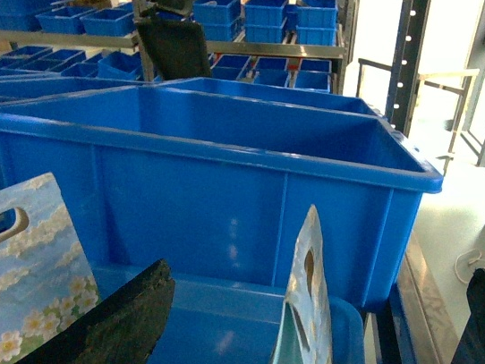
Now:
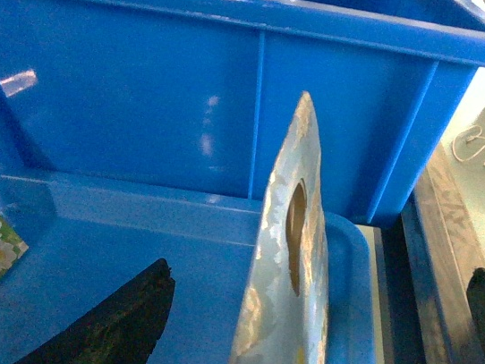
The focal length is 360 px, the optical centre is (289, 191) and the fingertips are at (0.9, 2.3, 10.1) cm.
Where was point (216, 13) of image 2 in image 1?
[259, 163]
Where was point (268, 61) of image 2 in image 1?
[289, 191]
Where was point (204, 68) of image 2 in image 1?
[247, 195]
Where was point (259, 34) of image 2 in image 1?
[284, 175]
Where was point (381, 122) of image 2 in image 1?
[364, 229]
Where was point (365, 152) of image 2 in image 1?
[355, 250]
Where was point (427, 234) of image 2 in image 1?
[407, 313]
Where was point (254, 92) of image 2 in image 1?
[279, 211]
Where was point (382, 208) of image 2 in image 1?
[371, 294]
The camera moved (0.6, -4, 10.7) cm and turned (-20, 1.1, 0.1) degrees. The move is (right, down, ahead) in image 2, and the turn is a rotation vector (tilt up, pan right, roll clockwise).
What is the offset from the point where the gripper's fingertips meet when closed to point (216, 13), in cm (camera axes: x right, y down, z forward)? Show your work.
Match in image 1: (259, 163)
Lens distortion: small
With the camera's turn undone = (259, 163) rotated by (20, -1.1, -0.1) degrees = (249, 27)
Parallax in x = 249 - 216 = 33 px
Pixels from centre = 249 - 289 = -40 px
Depth = (focal length × move right - pixels from centre × move ahead) / parallax = (360 × 0.6 - (-40) × 10.7) / 33 = (216 - (-428)) / 33 = 644 / 33 = 19.5 cm
Right of the camera = (x - centre x) × depth / focal length = (216 - 289) × 19.5 / 360 = -4.0 cm
Down from the camera = (y - centre y) × depth / focal length = (13 - 191) × 19.5 / 360 = -9.6 cm
Offset = (right, down, depth) - fingertips = (-4.0, -9.6, 19.5) - (0.9, 2.3, 10.1) = (-4.9, -11.9, 9.4) cm
Is that point where the fingertips would close? no
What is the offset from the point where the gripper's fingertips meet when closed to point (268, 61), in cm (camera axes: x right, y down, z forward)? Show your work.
Match in image 1: (289, 191)
Lens distortion: small, but the shift is too small to rely on once the turn is undone
Depth ≈ 20.7 cm
Right of the camera = (x - centre x) × depth / focal length = (268 - 289) × 20.7 / 360 = -1.2 cm
Down from the camera = (y - centre y) × depth / focal length = (61 - 191) × 20.7 / 360 = -7.5 cm
Offset = (right, down, depth) - fingertips = (-1.2, -7.5, 20.7) - (0.9, 2.3, 10.1) = (-2.1, -9.8, 10.6) cm
Is that point where the fingertips would close? no
